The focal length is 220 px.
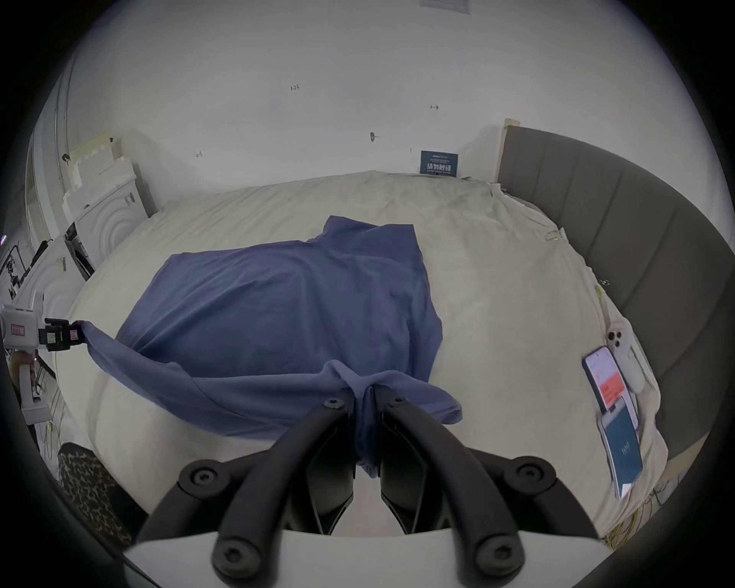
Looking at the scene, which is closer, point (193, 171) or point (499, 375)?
point (499, 375)

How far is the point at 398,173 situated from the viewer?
2.878ft

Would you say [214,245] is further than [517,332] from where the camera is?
Yes

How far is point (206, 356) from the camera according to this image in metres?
0.252

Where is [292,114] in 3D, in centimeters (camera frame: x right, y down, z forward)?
(-34.7, -82.7, 73.4)

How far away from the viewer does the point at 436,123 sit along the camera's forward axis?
29.11 inches

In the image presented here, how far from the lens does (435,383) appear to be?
0.232 meters

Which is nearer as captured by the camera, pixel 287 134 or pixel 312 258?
pixel 312 258

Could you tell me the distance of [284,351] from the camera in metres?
0.264

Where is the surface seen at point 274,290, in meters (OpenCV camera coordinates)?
(-0.154, -0.006, 0.336)

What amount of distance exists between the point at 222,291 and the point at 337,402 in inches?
13.90

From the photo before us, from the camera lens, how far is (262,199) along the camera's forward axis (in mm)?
703

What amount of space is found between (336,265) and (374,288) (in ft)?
0.290

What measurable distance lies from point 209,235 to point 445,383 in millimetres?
691

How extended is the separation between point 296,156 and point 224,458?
1.129m

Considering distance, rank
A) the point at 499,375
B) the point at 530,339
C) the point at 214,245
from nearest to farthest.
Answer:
1. the point at 499,375
2. the point at 530,339
3. the point at 214,245

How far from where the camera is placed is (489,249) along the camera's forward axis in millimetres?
400

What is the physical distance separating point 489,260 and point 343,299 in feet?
0.928

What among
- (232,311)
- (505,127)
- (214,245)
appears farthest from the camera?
(505,127)

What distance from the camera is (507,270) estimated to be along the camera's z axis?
0.349 meters

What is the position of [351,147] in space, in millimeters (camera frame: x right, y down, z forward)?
(-74, -675, 851)

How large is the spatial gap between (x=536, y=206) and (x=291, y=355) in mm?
776

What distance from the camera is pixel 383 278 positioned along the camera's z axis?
1.098 feet
